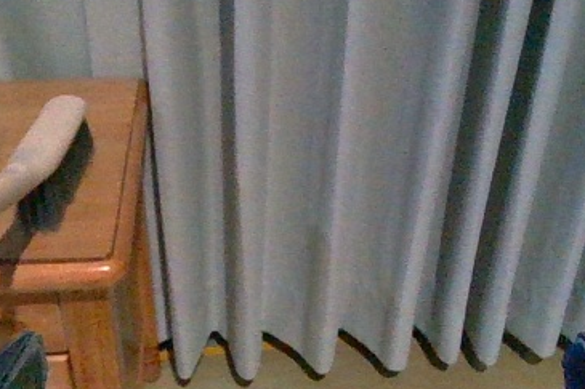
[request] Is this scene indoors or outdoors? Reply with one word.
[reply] Indoors
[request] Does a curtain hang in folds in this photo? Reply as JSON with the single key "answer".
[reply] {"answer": "yes"}
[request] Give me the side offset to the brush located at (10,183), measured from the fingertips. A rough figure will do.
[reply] Roughly 17 cm left.
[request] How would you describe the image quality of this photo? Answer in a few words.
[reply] Grainy and slightly soft
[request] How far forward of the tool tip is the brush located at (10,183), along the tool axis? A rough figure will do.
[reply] Still 31 cm.
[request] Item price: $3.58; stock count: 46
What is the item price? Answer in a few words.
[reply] $3.58
